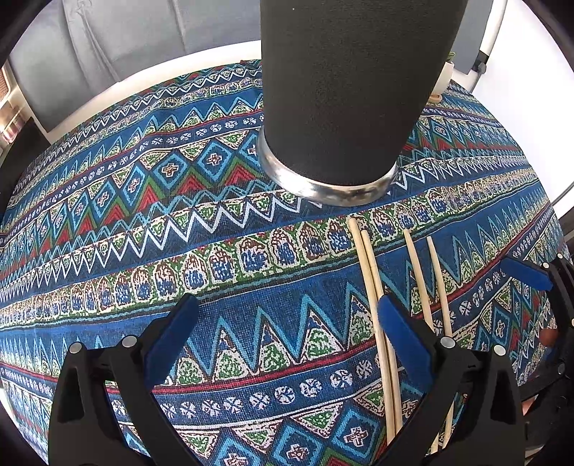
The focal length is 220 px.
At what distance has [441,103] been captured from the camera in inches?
9.35

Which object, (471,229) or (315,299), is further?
(471,229)

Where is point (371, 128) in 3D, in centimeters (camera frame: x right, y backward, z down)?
(4.3, -9.7, -5.3)

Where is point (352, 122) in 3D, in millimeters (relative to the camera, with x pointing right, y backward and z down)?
(32, -94, -54)

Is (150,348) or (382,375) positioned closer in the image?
(150,348)

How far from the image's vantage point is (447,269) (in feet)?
0.41

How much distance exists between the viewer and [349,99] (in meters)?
0.08

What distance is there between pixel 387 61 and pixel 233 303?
139 mm

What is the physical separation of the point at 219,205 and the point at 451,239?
0.17 m

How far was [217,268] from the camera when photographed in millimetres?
123

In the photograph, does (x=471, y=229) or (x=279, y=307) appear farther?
(x=471, y=229)

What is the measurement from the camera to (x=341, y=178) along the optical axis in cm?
13.3

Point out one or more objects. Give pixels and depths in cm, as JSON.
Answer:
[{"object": "chopsticks", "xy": [373, 272], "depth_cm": 12.4}, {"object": "tall black holder", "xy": [353, 82], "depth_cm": 7.5}]

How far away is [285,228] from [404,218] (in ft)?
0.28

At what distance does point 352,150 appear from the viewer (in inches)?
4.38

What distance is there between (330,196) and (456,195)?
12.8 cm

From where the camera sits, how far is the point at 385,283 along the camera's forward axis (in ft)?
0.40

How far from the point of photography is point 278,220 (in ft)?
0.45
